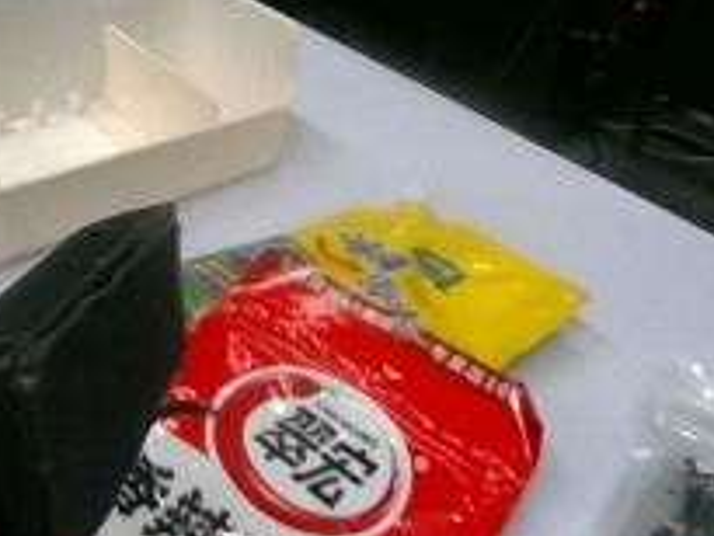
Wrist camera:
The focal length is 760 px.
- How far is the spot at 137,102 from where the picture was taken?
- about 500 millimeters
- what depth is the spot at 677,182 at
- about 1894 millimeters
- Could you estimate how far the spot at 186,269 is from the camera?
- about 381 millimeters
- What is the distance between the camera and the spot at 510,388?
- about 322 millimeters
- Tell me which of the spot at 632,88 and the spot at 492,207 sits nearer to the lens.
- the spot at 492,207
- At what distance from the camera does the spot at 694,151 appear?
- about 2055 millimeters
